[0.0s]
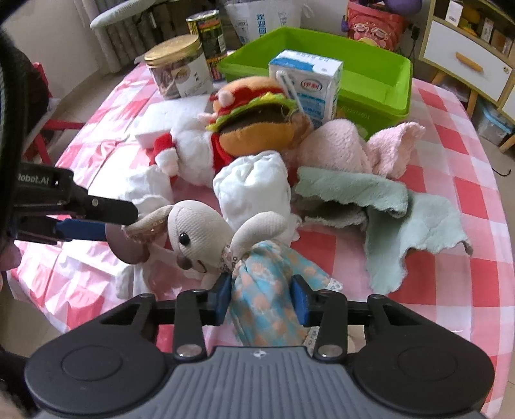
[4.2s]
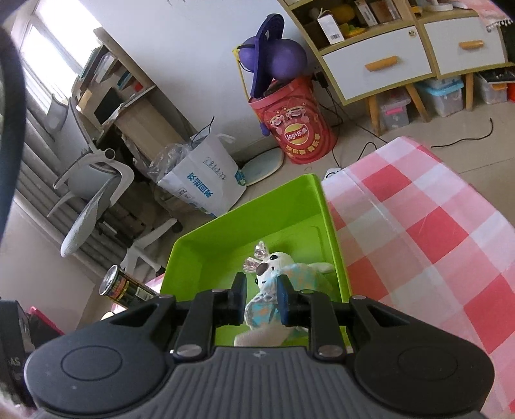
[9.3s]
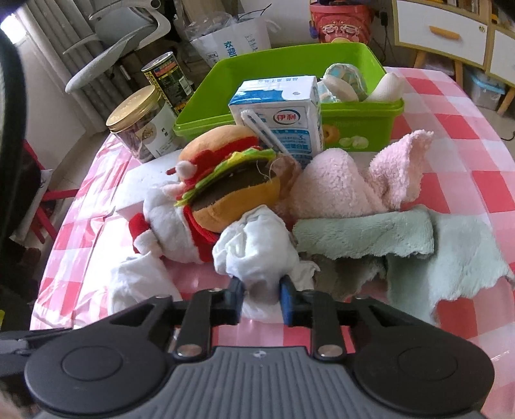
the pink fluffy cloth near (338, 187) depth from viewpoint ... 14.7 centimetres
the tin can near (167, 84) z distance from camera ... 28.1 centimetres
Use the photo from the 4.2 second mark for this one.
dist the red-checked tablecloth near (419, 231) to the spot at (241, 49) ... 84.9 centimetres
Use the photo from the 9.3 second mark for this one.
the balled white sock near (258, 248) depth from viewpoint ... 12.0 centimetres
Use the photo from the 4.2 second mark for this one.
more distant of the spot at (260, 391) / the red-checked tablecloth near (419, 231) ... The red-checked tablecloth near (419, 231)
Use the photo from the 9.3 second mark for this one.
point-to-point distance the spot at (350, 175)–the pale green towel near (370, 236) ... 4.1 centimetres
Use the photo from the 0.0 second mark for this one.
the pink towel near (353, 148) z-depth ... 17.9 centimetres
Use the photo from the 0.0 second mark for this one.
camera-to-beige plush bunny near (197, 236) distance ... 14.3 centimetres
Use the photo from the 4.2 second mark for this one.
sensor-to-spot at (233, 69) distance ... 93.6 centimetres
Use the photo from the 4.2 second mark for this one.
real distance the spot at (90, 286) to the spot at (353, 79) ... 196.4 centimetres
